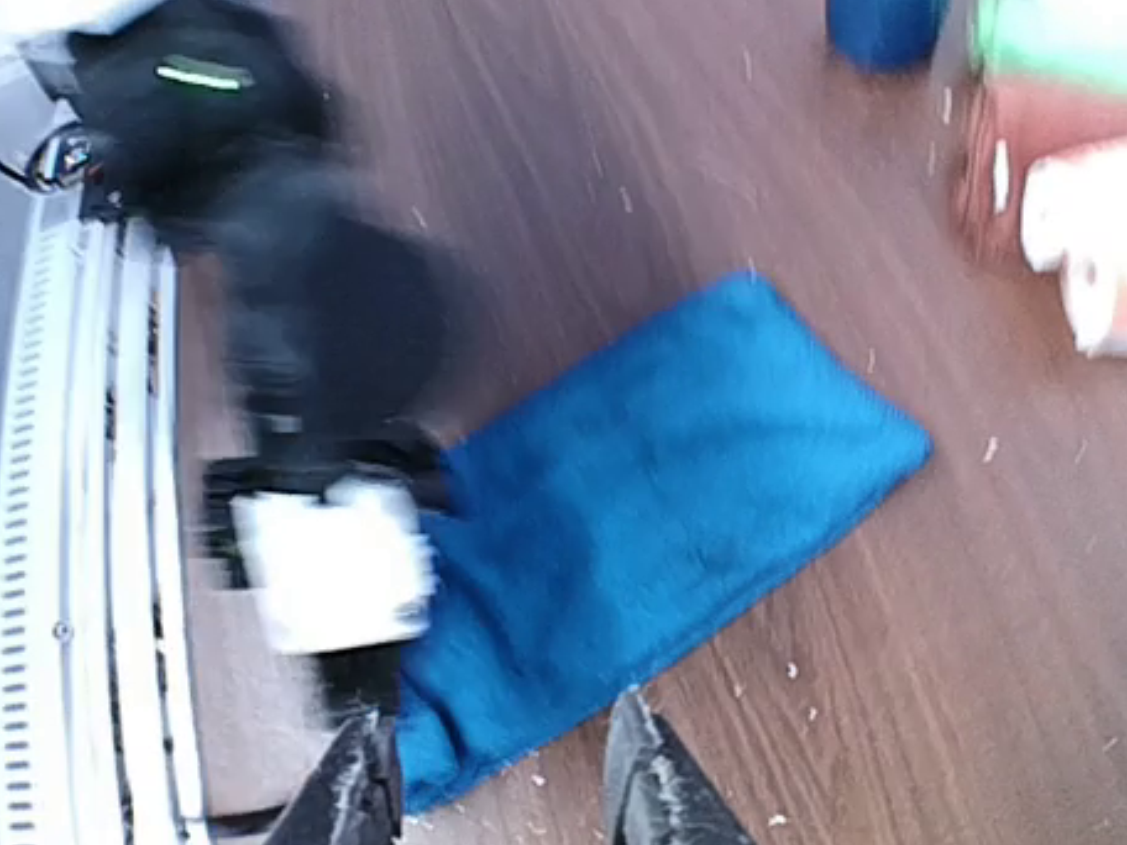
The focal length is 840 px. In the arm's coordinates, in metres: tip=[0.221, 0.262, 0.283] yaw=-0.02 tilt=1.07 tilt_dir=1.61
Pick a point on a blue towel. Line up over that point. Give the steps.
Blue towel: pixel (663, 485)
Going straight down, the gripper lands at: (579, 826)
Gap right in the picture ≈ 0.047 m
Gap up in the picture ≈ 0.154 m
Picture right, in the arm's axes = (cos(yaw), sin(yaw)) = (cos(-0.02), sin(-0.02)) = (1.000, -0.020)
Picture up, in the arm's axes = (-sin(yaw), cos(yaw)) = (0.020, 1.000)
Move = gap right × picture right + gap up × picture up = 0.047 × (1.000, -0.020) + 0.154 × (0.020, 1.000) = (0.050, 0.153) m
Target = tip + move = (0.221, 0.262) + (0.050, 0.153) = (0.271, 0.415) m
Distance to move = √(0.050² + 0.153²) = 0.161 m
Lined up already (within 0.02 m)? 0.161 ≥ 0.02, so no
